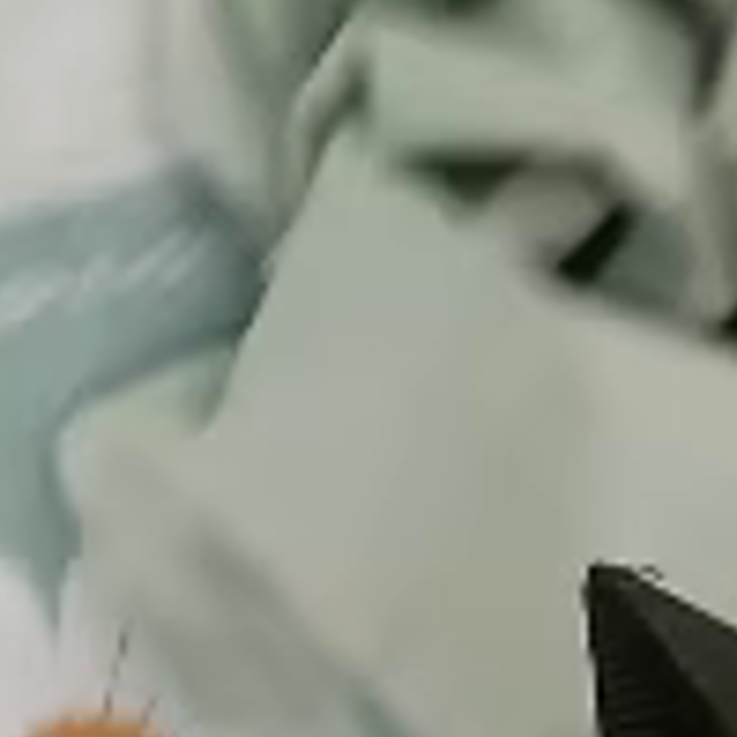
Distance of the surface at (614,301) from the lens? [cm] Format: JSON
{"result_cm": 38.5}
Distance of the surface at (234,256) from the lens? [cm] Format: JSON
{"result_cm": 36.3}
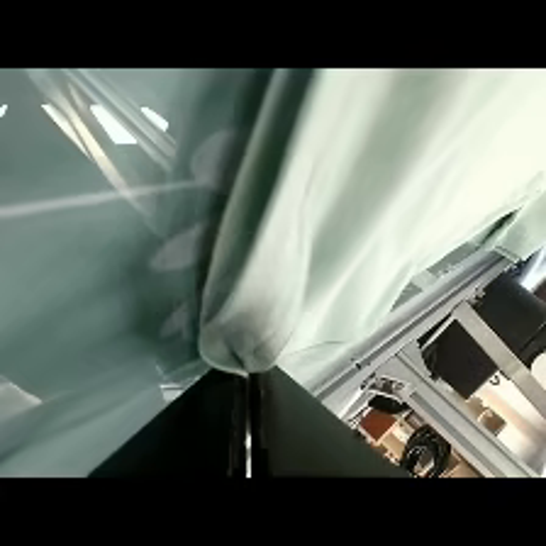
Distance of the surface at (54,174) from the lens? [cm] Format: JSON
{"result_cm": 7.7}
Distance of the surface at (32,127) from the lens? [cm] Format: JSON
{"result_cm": 7.0}
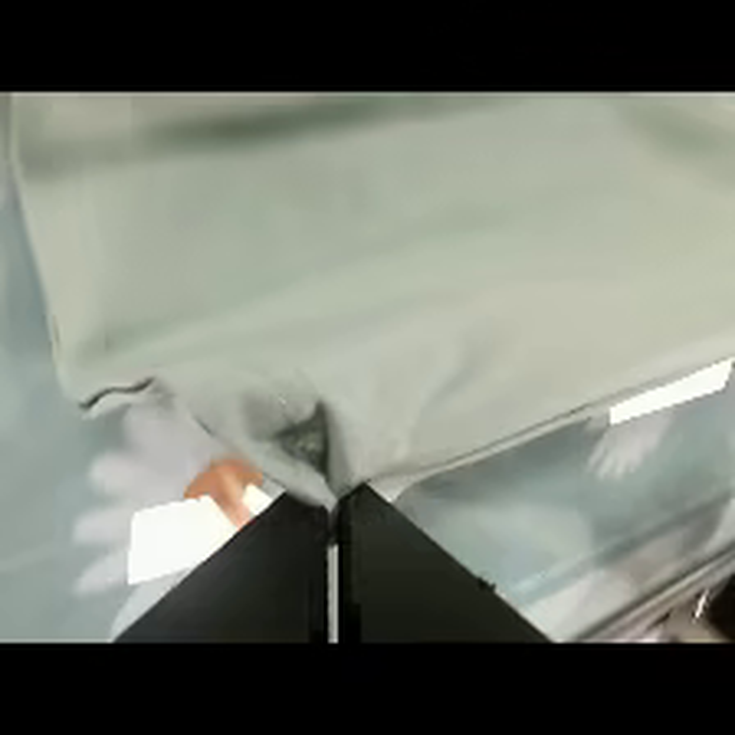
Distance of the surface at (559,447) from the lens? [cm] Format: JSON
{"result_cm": 44.0}
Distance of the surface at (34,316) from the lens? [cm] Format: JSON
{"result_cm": 23.2}
